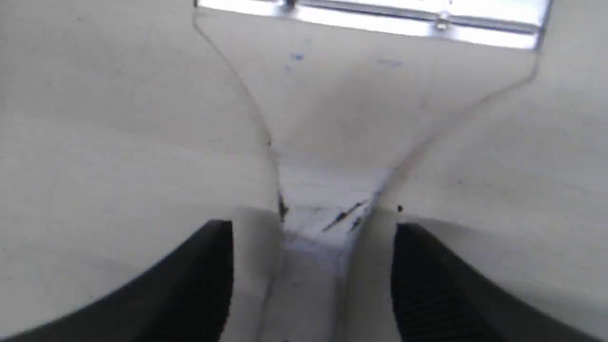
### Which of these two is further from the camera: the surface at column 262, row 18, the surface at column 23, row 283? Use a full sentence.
Out of the surface at column 262, row 18 and the surface at column 23, row 283, the one further from the camera is the surface at column 23, row 283.

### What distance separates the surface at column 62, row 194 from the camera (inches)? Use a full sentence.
The surface at column 62, row 194 has a depth from the camera of 5.9 inches.

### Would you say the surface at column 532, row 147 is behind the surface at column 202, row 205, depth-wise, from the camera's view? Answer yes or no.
no

